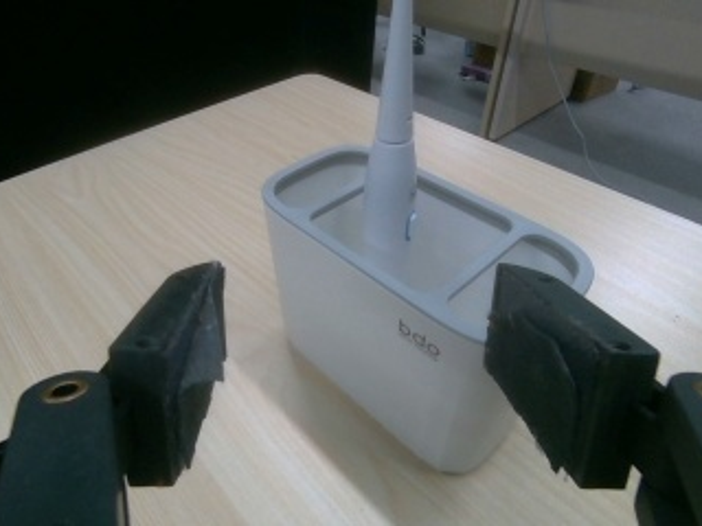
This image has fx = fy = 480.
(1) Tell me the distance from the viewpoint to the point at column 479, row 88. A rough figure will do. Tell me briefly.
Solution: 85 inches, roughly.
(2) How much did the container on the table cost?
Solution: I can't tell the container's price from a photo.
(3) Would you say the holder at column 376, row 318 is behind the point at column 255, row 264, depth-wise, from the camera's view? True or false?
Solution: False
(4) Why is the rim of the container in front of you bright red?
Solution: It's not red; the rim is grey.
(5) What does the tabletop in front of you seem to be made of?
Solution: Light wood or wood-look laminate
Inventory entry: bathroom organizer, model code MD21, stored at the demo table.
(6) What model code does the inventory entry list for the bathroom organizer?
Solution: The inventory entry lists the model code as MD21.
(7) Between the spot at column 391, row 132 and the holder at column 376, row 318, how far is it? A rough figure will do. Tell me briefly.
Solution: Approximately 3 inches.
